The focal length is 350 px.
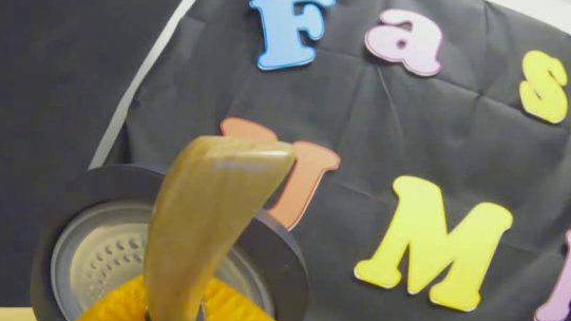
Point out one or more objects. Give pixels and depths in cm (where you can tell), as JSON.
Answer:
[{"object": "wooden spoon", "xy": [203, 228], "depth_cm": 8.9}, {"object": "lid", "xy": [122, 249]}]

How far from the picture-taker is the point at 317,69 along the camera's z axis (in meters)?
0.873

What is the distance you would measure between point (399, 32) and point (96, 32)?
90.2 centimetres

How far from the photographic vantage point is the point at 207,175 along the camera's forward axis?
0.087 meters

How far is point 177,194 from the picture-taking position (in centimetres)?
8.7

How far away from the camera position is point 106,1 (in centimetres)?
81.9

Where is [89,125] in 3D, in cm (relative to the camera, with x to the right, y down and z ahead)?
(-49.6, -10.1, 75.8)

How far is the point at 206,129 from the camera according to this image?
32.06 inches

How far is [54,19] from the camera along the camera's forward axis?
2.403 feet

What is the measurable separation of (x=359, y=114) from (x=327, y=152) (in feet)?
0.467

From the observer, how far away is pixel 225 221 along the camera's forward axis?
91 mm

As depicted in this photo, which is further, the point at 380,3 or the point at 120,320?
the point at 380,3

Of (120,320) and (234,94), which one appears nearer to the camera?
(120,320)

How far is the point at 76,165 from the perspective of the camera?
0.730 metres

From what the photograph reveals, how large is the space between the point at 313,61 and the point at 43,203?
826 millimetres

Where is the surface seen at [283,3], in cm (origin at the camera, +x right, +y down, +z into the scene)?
(2.5, -52.0, 92.3)

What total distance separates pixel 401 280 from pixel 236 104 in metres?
0.637

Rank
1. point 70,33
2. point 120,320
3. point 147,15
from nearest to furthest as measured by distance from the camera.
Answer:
1. point 120,320
2. point 70,33
3. point 147,15
